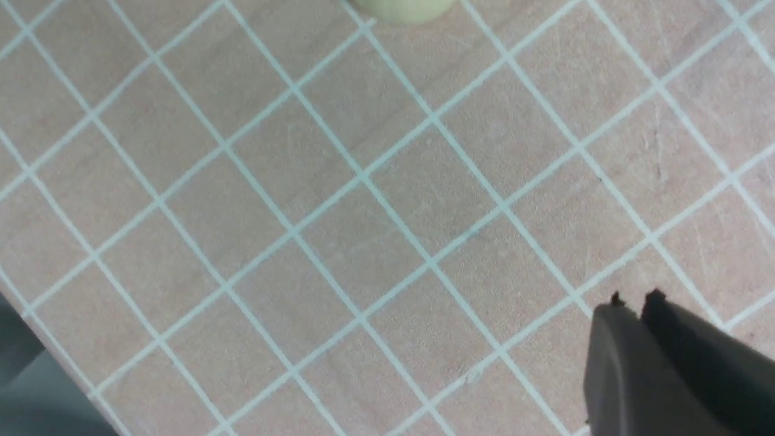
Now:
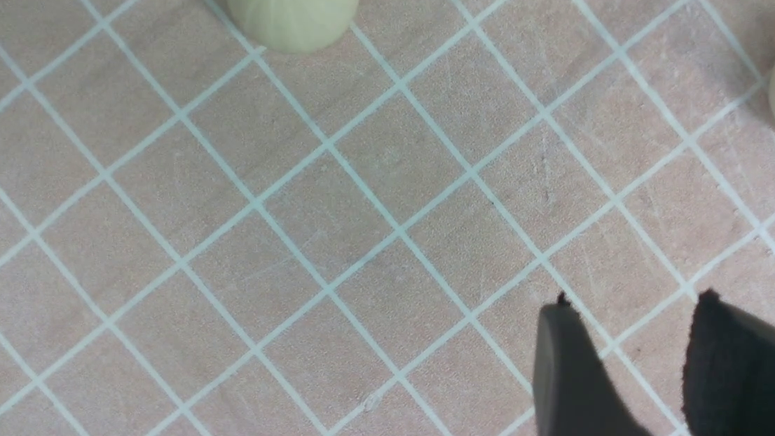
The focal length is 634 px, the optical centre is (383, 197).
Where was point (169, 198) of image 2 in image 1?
[282, 169]
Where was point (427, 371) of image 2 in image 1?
[529, 348]
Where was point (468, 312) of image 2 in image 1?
[572, 291]
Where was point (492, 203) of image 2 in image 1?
[600, 179]
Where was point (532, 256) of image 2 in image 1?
[642, 235]
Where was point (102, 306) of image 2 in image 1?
[220, 271]
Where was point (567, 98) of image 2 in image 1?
[683, 71]
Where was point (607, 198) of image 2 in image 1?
[722, 175]
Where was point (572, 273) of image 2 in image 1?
[683, 254]
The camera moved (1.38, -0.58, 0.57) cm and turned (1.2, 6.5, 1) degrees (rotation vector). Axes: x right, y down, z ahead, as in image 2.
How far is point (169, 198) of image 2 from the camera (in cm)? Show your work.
Match in image 1: (282, 169)
Lens distortion: small
With the camera's turn undone = (282, 169) rotated by (-1.2, -6.5, -1) degrees = (206, 184)
Disparity in x = 206 - 169 = 37 px
Pixels from centre = 206 - 383 = -177 px
Depth = (focal length × move right - pixels from centre × move ahead) / disparity = (634 × 1.38 - (-177) × 0.57) / 37 = (874.92 - (-100.89)) / 37 = 975.81 / 37 = 26.4 cm
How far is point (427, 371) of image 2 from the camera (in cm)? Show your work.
Match in image 1: (529, 348)
Lens distortion: small
With the camera's turn undone = (529, 348) rotated by (-1.2, -6.5, -1) degrees = (458, 357)
Disparity in x = 458 - 427 = 31 px
Pixels from centre = 458 - 383 = 75 px
Depth = (focal length × move right - pixels from centre × move ahead) / disparity = (634 × 1.38 - 75 × 0.57) / 31 = (874.92 - 42.75) / 31 = 832.17 / 31 = 26.8 cm
